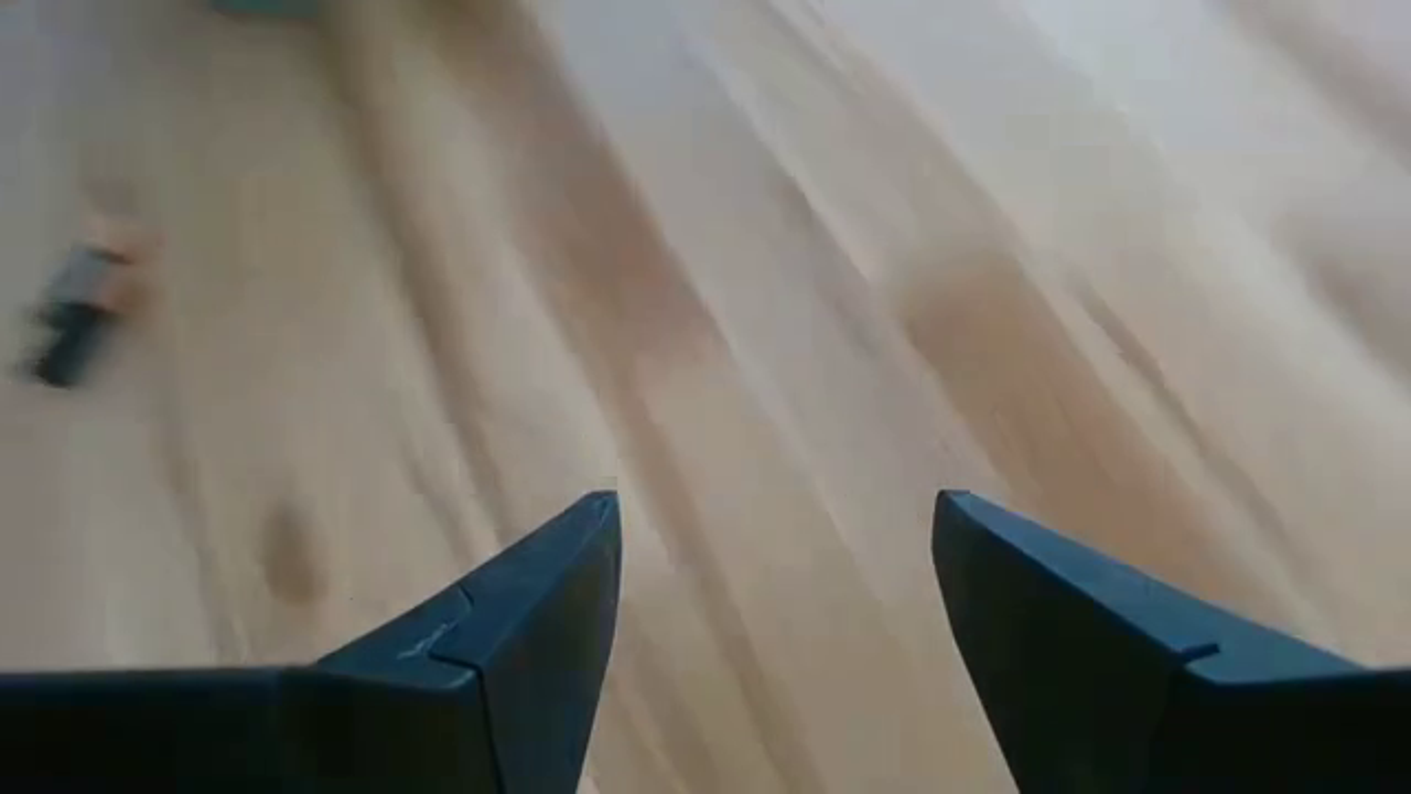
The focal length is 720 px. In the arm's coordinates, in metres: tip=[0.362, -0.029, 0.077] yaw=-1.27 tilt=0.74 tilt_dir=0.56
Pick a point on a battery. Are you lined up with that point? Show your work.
Battery: at (87, 305)
Going straight down, the gripper lands at: (834, 578)
Offset right in the picture ≈ -0.260 m
Offset up in the picture ≈ 0.097 m
Picture right, in the arm's axes = (cos(yaw), sin(yaw)) = (cos(-1.27), sin(-1.27)) = (0.296, -0.955)
Picture up, in the arm's axes = (-sin(yaw), cos(yaw)) = (0.955, 0.296)
Move = offset right × picture right + offset up × picture up = -0.260 × (0.296, -0.955) + 0.097 × (0.955, 0.296) = (0.016, 0.277) m
Goal = tip + move = (0.362, -0.029) + (0.016, 0.277) = (0.378, 0.248) m
Distance to move = √(0.016² + 0.277²) = 0.277 m
Lined up (within 0.02 m)? 0.277 ≥ 0.02, so no
